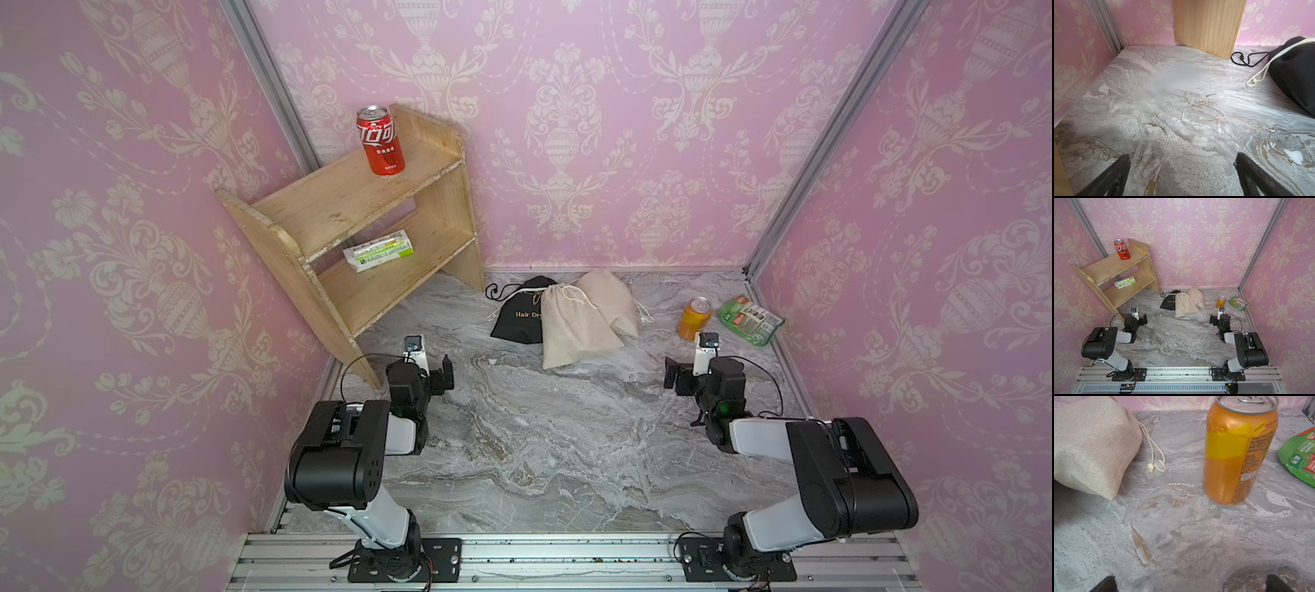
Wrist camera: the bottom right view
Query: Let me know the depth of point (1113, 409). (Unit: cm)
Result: 23.5 cm.
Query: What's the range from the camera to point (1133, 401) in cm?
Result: 39.4 cm.
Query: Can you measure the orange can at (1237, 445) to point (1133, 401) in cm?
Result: 35.9 cm.
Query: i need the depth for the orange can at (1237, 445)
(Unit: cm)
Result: 13.3 cm.
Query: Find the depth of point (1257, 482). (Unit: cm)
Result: 22.9 cm.
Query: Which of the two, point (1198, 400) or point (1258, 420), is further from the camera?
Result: Point (1198, 400).
